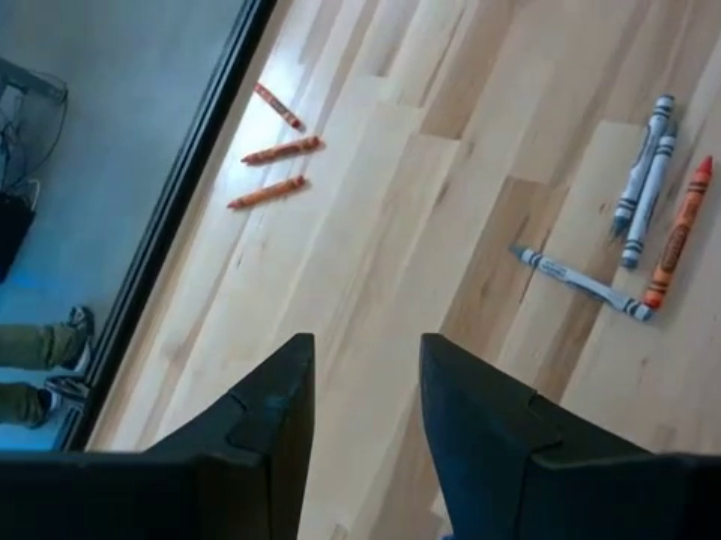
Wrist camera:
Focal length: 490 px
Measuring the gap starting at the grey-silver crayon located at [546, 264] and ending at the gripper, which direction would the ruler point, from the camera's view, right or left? left
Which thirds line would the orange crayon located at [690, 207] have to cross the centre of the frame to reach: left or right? left
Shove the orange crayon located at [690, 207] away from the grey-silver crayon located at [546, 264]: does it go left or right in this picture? right
